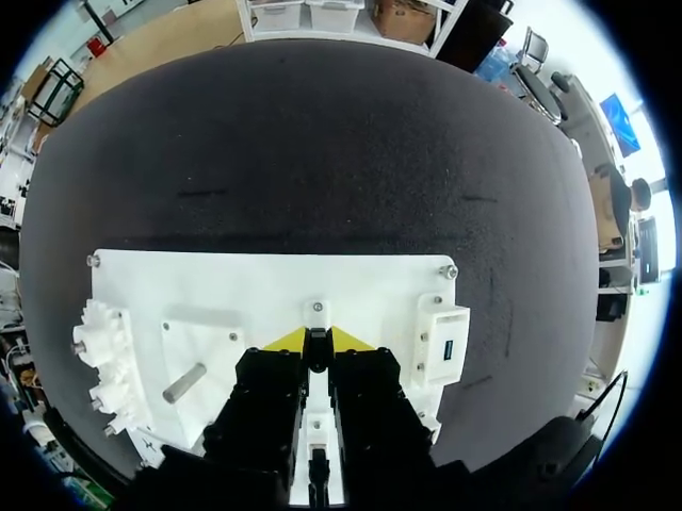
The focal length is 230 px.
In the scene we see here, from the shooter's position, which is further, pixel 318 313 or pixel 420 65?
pixel 420 65

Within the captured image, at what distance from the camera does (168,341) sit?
0.369 ft

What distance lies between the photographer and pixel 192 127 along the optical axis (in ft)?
0.456

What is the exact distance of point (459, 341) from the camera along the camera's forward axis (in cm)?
11.1

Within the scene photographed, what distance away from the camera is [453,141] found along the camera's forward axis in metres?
0.155

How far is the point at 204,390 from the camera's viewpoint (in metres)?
0.110

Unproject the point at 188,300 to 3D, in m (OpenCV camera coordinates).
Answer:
(-0.089, 0.033, 0.121)

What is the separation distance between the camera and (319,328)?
11.6cm

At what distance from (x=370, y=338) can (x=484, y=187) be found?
0.153 m

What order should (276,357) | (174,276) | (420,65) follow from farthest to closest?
(420,65) → (174,276) → (276,357)

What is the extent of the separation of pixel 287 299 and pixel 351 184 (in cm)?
8.3

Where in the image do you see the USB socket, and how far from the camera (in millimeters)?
(448, 343), 110 millimeters

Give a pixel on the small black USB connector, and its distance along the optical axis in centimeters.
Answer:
[318, 347], 9.6 centimeters

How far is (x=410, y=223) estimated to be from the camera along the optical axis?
0.475 feet

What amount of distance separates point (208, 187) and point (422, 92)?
20.0 cm

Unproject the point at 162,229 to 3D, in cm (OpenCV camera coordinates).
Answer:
(-12.0, -1.4, 13.1)

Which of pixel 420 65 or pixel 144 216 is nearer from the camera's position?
pixel 144 216

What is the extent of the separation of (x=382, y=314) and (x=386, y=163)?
0.102 m

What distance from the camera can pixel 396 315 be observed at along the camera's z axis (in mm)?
130
